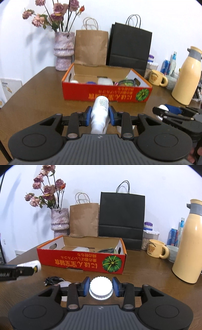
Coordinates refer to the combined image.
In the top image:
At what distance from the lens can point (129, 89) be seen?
31.0 centimetres

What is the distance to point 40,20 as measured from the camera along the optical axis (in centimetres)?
31.8

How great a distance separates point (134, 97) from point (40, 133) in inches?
12.89

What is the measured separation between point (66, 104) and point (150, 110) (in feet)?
0.981

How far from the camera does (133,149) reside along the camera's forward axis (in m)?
0.044

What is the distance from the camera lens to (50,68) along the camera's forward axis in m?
0.570

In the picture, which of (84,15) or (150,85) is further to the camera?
(84,15)

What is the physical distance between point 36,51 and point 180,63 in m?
1.308

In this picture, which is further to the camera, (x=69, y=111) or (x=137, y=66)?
(x=137, y=66)

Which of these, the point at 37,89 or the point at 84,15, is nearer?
the point at 37,89

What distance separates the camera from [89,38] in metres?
0.526

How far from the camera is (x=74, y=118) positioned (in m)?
0.088

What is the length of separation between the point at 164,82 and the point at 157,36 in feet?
1.213

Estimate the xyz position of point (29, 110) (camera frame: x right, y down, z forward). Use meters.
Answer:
(-0.225, 0.080, 0.229)

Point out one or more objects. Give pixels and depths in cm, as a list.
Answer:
- table (37, 96): 29.6 cm

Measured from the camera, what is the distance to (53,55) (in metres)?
0.606

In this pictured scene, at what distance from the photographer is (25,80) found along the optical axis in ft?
2.208

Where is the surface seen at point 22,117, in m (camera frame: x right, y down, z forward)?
(-0.232, 0.096, 0.195)
